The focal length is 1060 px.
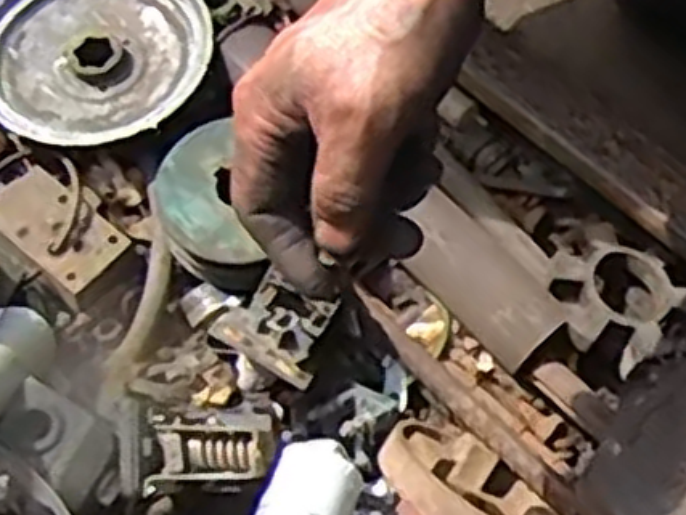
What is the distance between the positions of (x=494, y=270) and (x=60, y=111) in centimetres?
29.9

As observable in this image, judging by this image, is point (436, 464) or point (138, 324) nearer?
point (436, 464)

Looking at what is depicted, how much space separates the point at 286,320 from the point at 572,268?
0.554 ft

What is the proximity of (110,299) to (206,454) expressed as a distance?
0.500ft

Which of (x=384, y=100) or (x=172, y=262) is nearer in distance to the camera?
(x=384, y=100)

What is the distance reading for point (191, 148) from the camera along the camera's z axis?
0.639 m

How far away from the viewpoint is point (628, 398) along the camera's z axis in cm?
55.3

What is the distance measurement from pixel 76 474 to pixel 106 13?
0.321 metres

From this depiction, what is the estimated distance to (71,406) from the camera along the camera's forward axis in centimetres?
58.3

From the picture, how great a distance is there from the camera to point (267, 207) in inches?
15.53

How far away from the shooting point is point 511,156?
0.670 meters

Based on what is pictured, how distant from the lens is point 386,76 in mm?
354

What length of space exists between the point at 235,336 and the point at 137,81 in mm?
218

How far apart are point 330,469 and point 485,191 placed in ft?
0.705

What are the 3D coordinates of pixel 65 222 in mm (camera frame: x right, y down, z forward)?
(-169, -22, 651)

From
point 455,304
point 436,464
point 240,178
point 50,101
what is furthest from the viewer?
point 50,101

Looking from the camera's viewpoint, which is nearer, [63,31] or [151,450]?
[151,450]

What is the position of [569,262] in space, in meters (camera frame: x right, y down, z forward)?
(0.132, 0.003, 0.617)

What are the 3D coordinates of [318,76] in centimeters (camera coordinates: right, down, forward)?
(-0.8, -6.2, 36.1)

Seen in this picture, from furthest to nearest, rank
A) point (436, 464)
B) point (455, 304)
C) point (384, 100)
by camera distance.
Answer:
1. point (455, 304)
2. point (436, 464)
3. point (384, 100)

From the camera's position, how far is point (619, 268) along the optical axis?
627 millimetres

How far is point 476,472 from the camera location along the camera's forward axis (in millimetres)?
591

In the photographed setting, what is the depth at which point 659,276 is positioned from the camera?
0.618 meters
